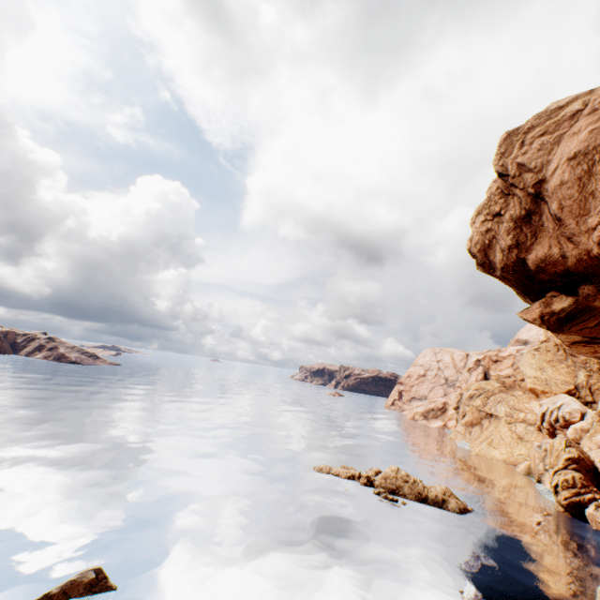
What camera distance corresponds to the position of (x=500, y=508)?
112ft

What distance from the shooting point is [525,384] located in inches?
2940

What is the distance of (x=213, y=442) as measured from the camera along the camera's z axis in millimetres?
43781

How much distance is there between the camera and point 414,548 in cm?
2361

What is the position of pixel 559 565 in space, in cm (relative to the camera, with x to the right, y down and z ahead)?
(2087, 2140, 2416)

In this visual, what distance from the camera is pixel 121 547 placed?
19.0 meters

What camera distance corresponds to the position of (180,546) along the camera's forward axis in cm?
1998

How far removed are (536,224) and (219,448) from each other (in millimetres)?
42602

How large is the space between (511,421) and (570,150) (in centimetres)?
6466

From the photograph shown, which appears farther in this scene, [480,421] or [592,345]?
[480,421]

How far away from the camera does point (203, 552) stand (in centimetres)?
1966

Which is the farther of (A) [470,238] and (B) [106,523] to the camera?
(A) [470,238]

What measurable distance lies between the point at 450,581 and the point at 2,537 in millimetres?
28814

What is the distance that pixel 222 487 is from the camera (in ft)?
96.8

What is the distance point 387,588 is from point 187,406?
57.6 meters

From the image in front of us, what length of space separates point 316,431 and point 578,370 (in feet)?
163

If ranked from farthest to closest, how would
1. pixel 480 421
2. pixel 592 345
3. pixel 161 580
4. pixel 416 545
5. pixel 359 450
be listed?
1. pixel 480 421
2. pixel 359 450
3. pixel 416 545
4. pixel 592 345
5. pixel 161 580

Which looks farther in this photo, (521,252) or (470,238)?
(470,238)

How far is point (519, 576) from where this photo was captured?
22.0m

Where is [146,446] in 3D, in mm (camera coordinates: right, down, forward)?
(-19368, 18539, 37906)

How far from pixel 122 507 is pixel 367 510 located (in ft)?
70.7

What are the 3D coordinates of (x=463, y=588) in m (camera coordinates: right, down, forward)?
(10.77, 18.98, 19.75)

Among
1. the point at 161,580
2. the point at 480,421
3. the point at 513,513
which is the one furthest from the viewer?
the point at 480,421
